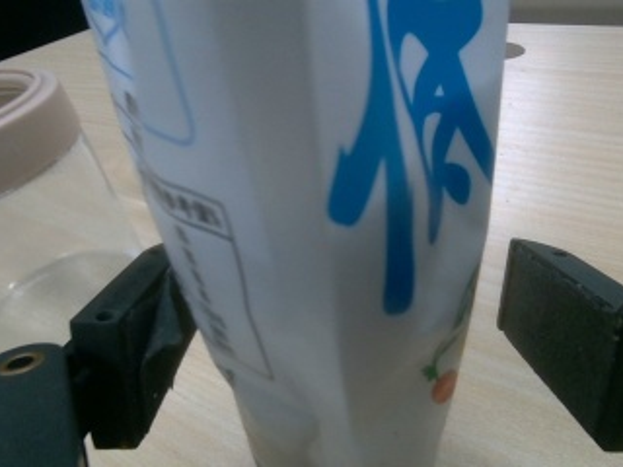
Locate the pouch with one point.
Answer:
(328,216)

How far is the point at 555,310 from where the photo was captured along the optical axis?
0.08m

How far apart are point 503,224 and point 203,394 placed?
0.15 m

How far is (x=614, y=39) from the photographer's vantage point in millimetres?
352

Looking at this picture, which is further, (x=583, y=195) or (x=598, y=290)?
(x=583, y=195)

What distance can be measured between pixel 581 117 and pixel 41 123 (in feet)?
0.95

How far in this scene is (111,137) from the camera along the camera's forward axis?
31.9 centimetres

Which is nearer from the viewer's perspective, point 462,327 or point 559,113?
point 462,327

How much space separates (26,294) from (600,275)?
15.8 centimetres

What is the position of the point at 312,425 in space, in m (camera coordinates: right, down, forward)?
(0.000, 0.025, 0.056)

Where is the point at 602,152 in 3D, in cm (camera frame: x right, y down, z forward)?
(16.2, -4.5, 23.4)

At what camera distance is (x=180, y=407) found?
5.81 inches

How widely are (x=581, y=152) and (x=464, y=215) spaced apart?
22.2cm

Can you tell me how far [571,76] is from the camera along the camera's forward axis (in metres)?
0.31

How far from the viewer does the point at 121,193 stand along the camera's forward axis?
0.843ft

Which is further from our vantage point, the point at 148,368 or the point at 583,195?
the point at 583,195

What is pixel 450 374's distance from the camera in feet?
0.25

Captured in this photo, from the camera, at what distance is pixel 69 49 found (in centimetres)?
52.0
